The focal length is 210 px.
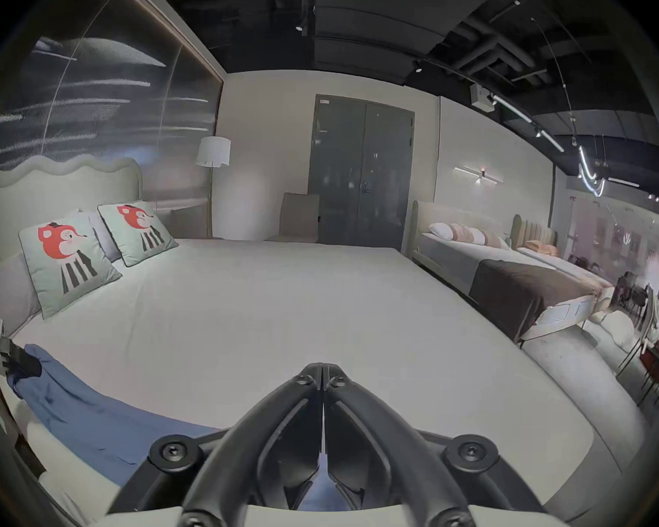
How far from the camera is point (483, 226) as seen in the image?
9.378 ft

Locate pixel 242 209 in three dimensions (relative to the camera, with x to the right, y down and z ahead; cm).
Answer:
(-120.2, -75.7, 274.8)

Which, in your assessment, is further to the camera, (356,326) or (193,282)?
(193,282)

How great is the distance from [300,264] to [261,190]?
7.149ft

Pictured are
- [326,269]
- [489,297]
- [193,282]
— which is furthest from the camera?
[489,297]

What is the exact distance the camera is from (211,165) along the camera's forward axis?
77.09 inches

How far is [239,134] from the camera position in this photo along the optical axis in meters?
2.448

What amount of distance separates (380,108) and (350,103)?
441 millimetres

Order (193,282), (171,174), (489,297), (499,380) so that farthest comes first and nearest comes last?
1. (171,174)
2. (489,297)
3. (193,282)
4. (499,380)

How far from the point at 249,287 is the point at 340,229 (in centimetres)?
243.8

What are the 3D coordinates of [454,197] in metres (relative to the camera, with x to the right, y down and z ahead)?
(1.997, -1.071, 2.933)

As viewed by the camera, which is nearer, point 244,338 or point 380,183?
point 244,338

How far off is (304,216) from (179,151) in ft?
5.205

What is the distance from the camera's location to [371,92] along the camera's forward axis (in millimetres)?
2408

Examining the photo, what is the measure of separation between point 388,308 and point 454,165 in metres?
3.280

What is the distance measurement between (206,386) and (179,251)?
101.4 centimetres

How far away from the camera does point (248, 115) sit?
237.9 centimetres

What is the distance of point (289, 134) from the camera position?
8.308 feet

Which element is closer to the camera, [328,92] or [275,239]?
[275,239]

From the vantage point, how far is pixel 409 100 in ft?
8.049

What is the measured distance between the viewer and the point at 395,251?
4.649 feet

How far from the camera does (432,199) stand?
2941 millimetres

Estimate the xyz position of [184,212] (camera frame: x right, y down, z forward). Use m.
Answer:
(-1.631, -0.591, 2.002)
